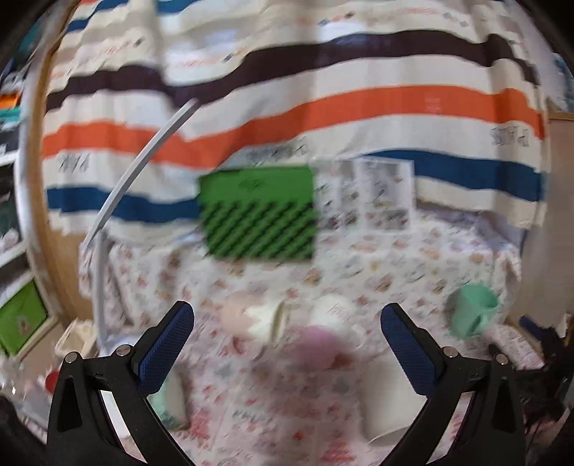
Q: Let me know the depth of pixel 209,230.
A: Its depth is about 32.7 cm.
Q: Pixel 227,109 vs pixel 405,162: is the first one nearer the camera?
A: yes
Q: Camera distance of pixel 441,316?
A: I'd estimate 36.7 cm.
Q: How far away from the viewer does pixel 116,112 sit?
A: Maybe 27.5 cm.
